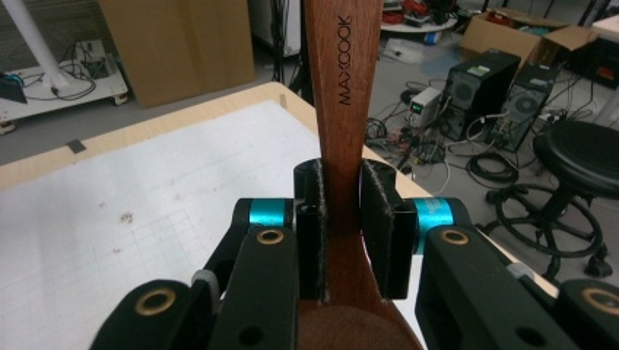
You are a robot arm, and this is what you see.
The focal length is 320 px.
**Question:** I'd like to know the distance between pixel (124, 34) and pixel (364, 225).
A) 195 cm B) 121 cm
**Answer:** A

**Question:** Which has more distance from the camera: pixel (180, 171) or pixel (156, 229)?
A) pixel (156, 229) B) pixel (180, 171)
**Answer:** B

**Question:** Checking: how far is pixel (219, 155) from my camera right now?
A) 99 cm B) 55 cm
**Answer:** B

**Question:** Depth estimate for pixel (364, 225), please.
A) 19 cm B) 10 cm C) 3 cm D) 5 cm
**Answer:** B

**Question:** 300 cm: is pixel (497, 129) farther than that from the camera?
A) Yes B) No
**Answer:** B

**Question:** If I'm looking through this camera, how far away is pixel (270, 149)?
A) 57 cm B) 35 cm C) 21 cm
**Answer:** A

